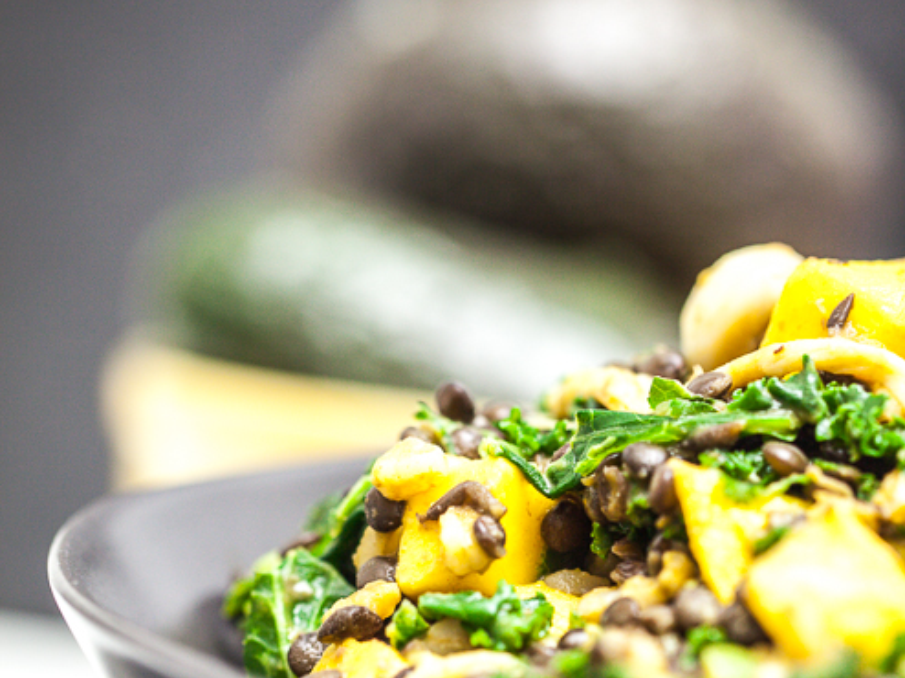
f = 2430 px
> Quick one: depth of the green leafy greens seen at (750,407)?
27.3 cm.
